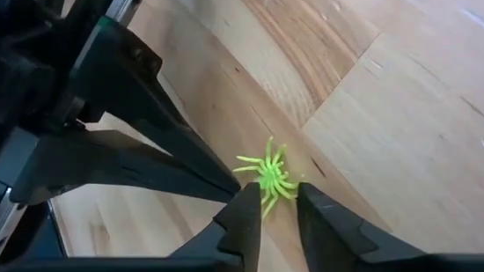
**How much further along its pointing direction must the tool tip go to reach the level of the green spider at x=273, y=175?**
0.012 meters along the approach axis.

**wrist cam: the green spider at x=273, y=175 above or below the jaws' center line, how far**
Go 0.005 meters up.

